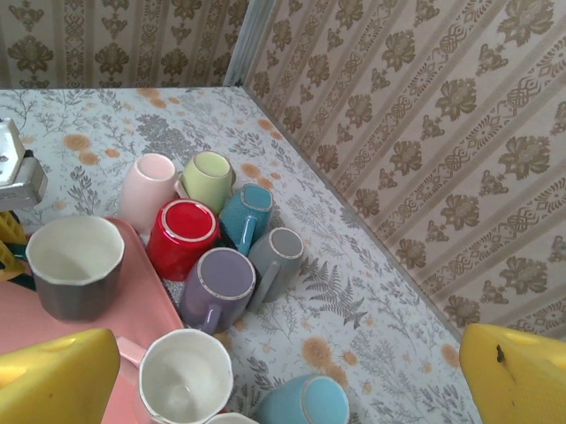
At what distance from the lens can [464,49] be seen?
21.59 inches

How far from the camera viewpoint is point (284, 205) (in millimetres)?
672

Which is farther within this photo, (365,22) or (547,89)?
(365,22)

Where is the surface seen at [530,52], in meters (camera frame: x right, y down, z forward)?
(0.351, -0.229, 0.490)

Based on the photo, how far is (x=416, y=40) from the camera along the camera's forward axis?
1.965 ft

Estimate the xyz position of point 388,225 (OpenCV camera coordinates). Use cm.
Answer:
(21.7, 2.9, 72.7)

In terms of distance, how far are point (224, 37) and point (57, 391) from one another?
35.54 inches

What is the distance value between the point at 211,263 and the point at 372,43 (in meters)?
0.52

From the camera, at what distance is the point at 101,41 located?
2.228 feet

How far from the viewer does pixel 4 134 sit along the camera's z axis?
277mm

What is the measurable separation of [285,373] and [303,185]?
0.39 m

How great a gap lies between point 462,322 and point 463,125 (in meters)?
0.37

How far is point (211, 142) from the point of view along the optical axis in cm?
70.5

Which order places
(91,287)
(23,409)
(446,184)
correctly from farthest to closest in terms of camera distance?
1. (446,184)
2. (91,287)
3. (23,409)

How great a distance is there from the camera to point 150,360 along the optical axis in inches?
12.22

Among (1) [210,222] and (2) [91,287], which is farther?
(1) [210,222]

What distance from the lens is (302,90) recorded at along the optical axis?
0.81 metres
